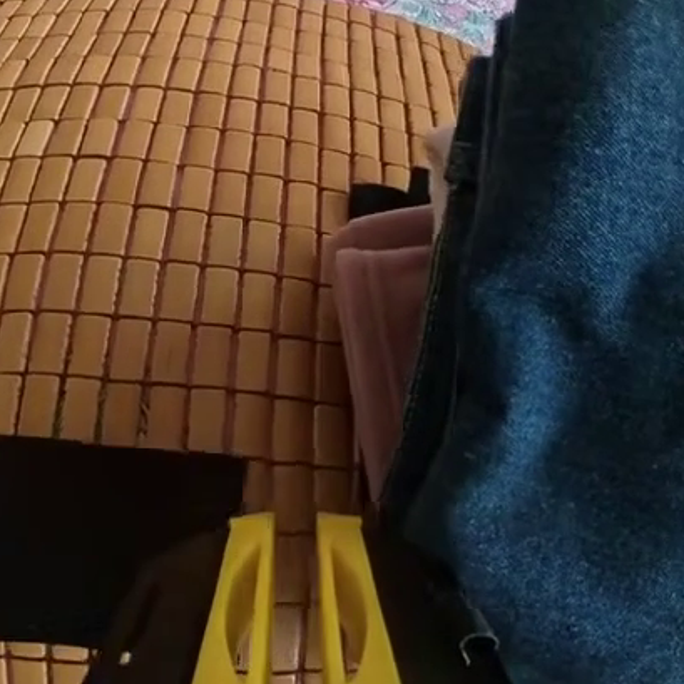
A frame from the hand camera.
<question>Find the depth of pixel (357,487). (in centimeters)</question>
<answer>24.4</answer>
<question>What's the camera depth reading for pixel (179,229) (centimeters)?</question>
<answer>27.7</answer>
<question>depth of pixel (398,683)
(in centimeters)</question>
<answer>6.0</answer>
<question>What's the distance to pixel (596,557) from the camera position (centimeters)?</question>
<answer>10.1</answer>
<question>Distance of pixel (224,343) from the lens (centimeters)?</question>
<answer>25.8</answer>
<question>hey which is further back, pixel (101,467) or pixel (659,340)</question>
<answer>pixel (101,467)</answer>
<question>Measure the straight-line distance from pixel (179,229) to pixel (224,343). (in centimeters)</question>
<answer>7.9</answer>
